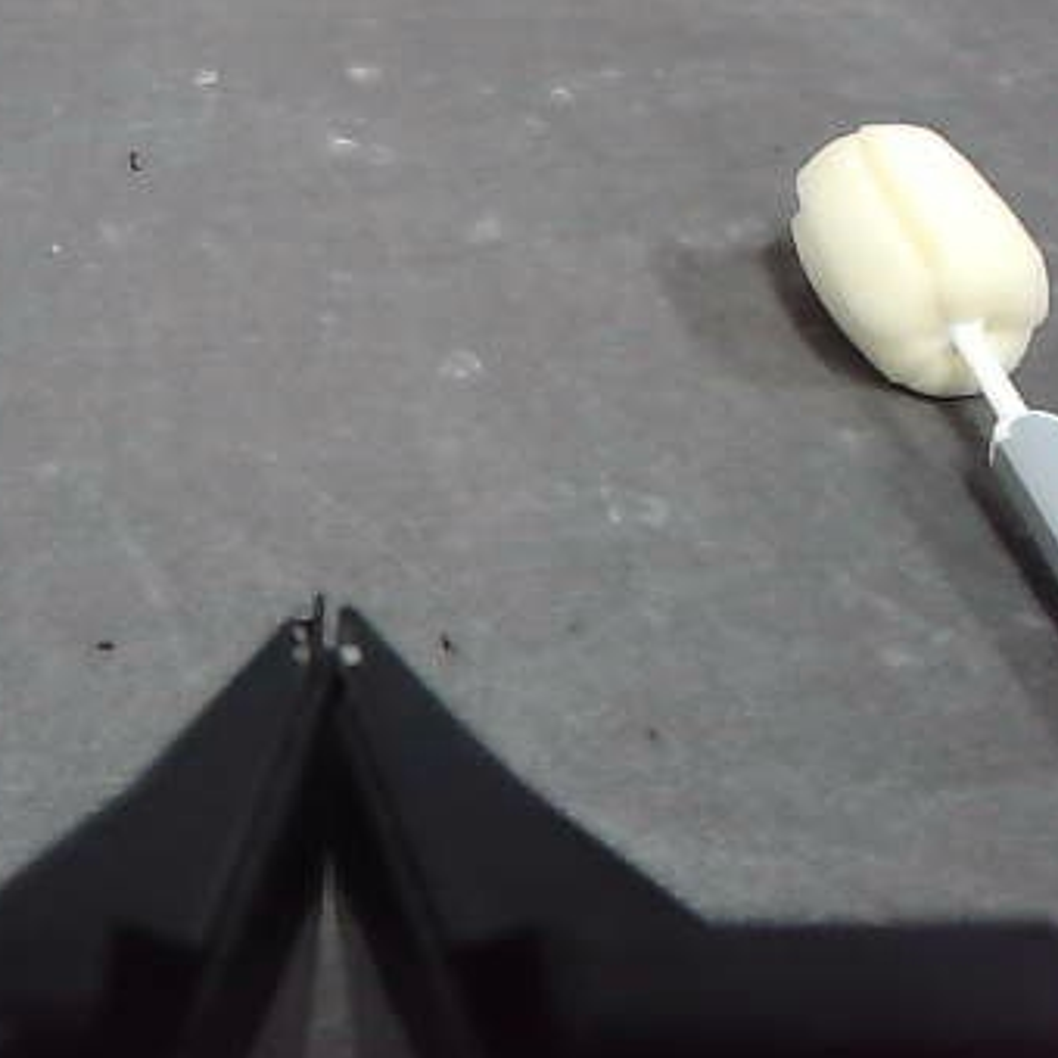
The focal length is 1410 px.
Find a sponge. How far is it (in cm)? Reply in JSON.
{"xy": [913, 250], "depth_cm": 36.5}
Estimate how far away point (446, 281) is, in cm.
43.0
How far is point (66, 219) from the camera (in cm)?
46.0
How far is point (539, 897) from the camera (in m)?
0.081
